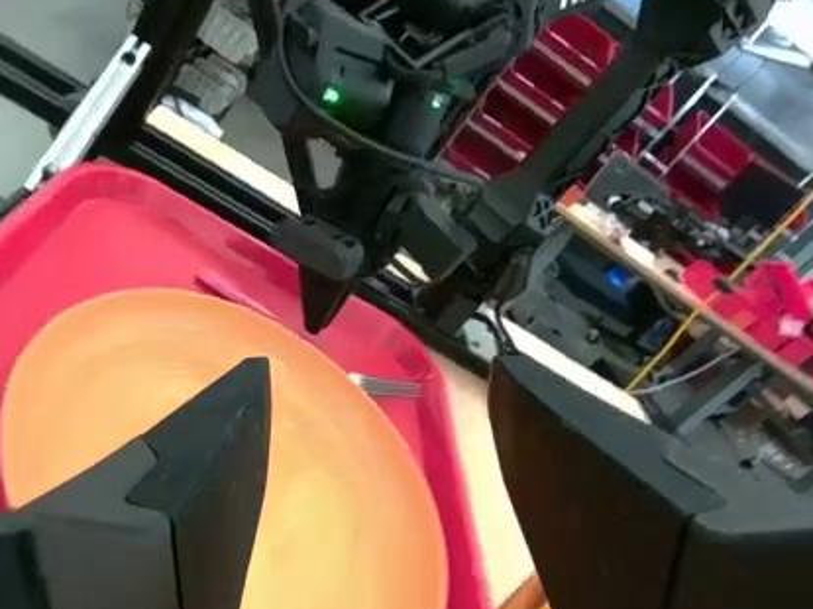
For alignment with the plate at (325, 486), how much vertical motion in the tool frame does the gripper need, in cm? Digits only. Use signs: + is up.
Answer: -19.9
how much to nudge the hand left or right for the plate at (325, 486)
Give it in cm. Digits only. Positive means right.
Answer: -0.6
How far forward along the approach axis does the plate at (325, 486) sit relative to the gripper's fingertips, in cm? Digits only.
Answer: 21.6
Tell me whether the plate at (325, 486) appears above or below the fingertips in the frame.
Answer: below
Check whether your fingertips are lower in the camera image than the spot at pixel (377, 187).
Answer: yes
